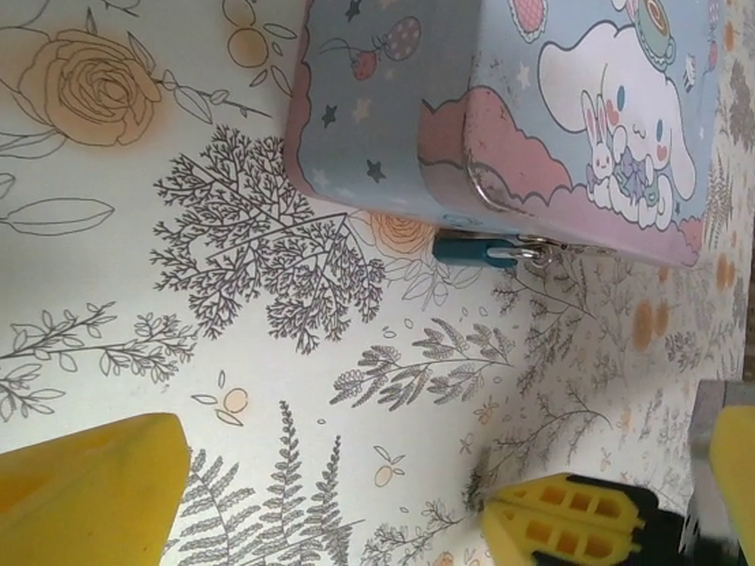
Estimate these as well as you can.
How much farther forward along the tool axis is the cartoon tin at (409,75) than the fingertips? In centimetres, please.
6.2 centimetres
lateral delta fingertips to the cartoon tin
In centimetres, please.
left 0.9 centimetres
How far above or below the gripper's pointing line does the cartoon tin sit in the in-hand camera? In centimetres, please.
up 5.2 centimetres
